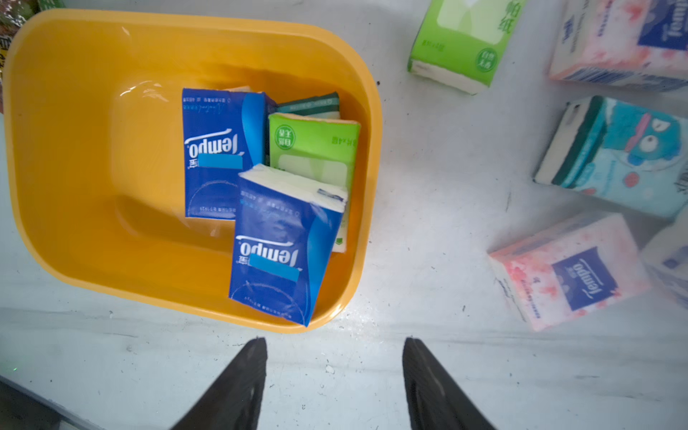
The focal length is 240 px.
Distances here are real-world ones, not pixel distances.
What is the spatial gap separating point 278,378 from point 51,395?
27.4 cm

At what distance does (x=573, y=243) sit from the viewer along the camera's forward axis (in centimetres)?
15.5

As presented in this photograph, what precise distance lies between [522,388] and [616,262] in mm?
115

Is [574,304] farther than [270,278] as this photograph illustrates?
Yes

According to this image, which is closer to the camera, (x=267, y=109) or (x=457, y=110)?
(x=267, y=109)

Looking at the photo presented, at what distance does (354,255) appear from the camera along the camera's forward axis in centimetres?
14.2

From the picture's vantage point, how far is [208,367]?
0.237 meters

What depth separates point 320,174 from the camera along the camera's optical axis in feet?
0.450

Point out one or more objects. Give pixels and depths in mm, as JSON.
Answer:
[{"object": "green packet", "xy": [316, 149], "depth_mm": 135}, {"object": "dark blue packet", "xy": [278, 253], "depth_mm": 126}]

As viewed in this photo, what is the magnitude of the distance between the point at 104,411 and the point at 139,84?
32.3 cm

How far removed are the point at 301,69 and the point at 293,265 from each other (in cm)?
12.1

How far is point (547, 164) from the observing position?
0.165 m

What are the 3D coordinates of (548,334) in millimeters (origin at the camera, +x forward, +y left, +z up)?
(188, -166, -87)

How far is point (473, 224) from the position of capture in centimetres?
18.5

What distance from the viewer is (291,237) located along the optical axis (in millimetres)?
124

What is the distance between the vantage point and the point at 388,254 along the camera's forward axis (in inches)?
7.78

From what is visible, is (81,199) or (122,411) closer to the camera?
(81,199)

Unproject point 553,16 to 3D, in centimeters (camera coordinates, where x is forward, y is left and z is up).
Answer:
(16.1, -14.6, 12.4)
